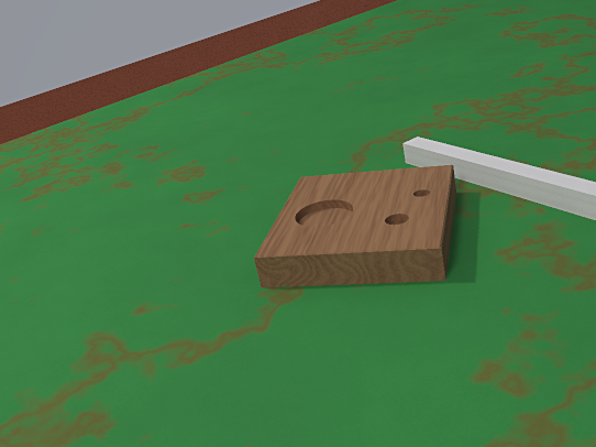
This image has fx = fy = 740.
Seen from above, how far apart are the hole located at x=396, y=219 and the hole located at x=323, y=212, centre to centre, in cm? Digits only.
3

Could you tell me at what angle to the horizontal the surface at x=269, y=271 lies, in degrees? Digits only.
90

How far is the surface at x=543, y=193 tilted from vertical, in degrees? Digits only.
0

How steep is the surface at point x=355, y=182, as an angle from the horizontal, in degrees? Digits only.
0

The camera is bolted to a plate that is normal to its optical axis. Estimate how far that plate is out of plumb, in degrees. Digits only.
25

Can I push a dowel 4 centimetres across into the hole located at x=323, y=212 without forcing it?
No

